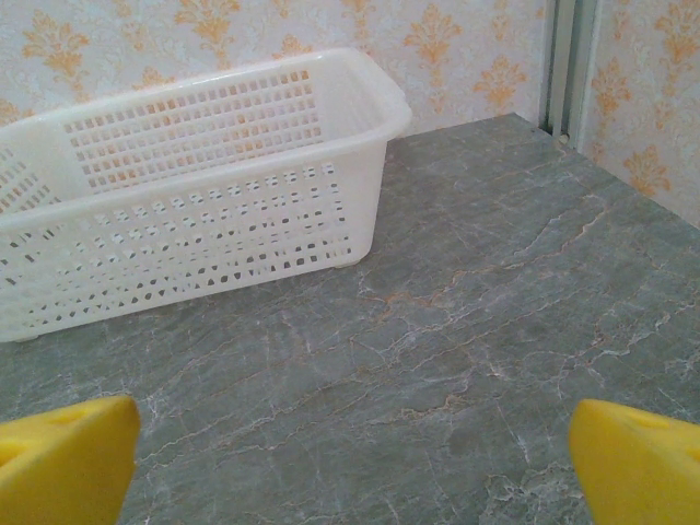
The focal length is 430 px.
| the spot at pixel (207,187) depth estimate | 0.219 meters. |
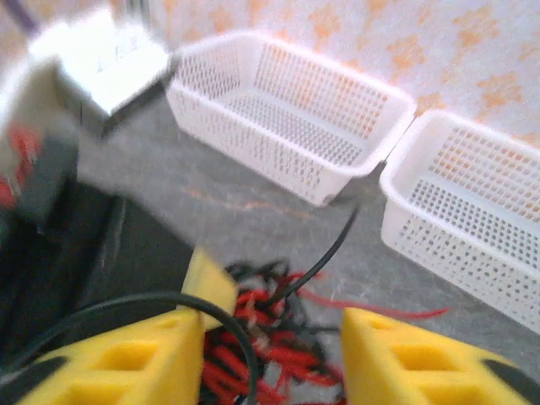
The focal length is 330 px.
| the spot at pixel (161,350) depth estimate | 0.067 meters. |
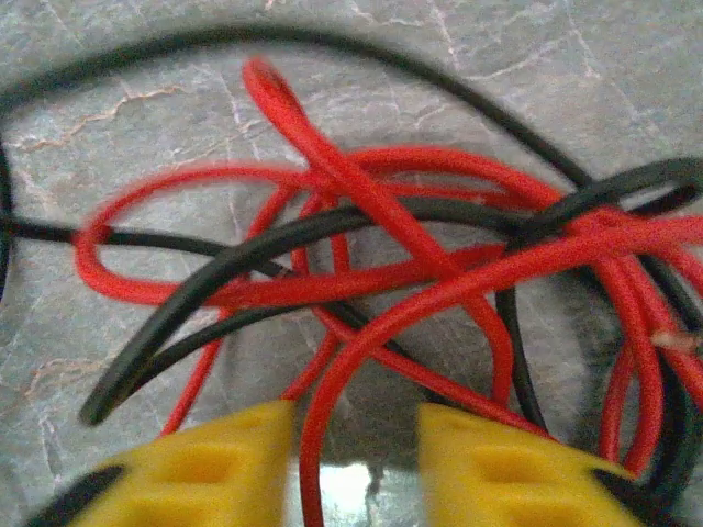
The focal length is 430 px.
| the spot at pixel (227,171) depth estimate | 0.091 meters. |
